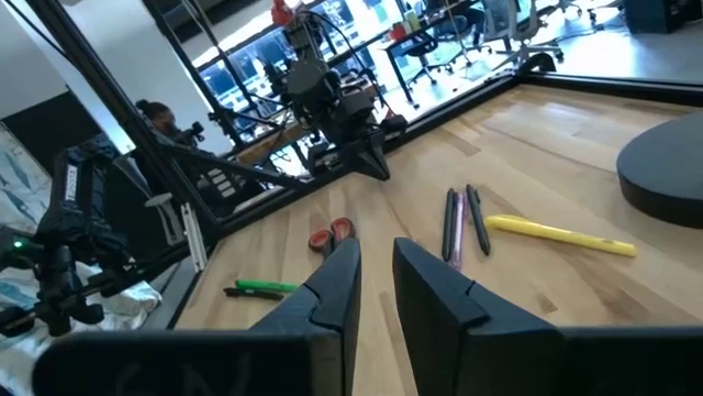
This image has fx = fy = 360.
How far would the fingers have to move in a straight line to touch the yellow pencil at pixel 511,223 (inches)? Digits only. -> 11.8
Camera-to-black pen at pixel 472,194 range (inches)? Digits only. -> 17.8
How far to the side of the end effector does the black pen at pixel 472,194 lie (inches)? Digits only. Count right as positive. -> +5.7
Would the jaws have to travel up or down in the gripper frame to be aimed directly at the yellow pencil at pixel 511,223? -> down
